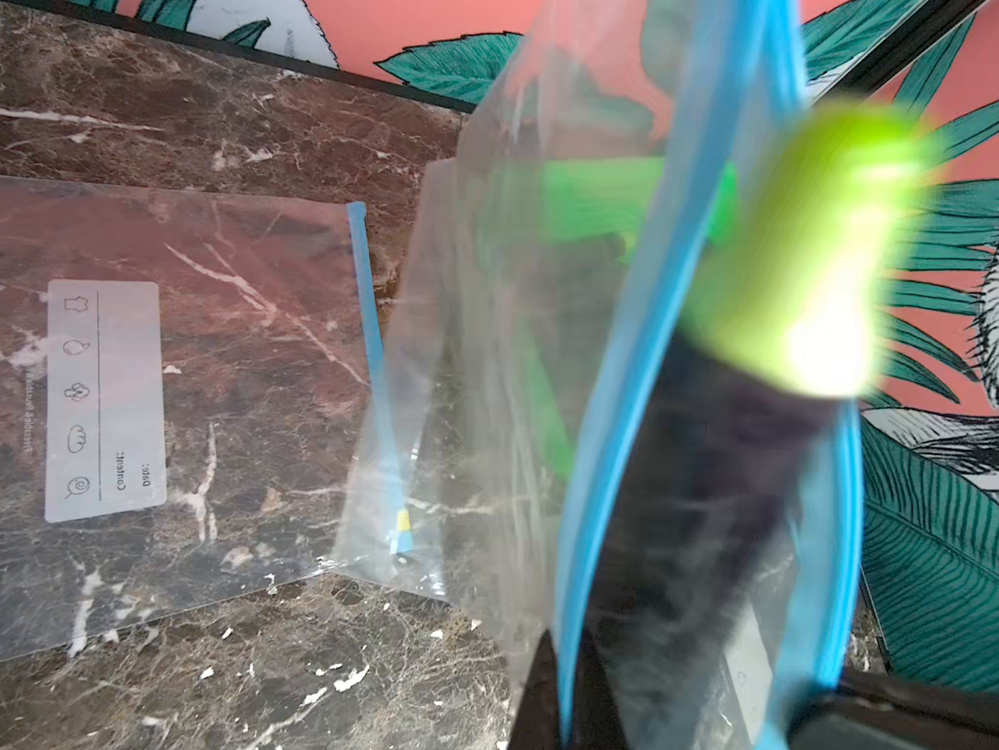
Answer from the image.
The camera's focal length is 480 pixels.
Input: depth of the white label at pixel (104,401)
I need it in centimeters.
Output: 28.9 cm.
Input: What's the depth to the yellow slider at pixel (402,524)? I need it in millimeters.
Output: 348 mm.
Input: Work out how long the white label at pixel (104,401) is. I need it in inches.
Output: 5.5 in.
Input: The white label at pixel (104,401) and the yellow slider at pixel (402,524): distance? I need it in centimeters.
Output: 19.2 cm.
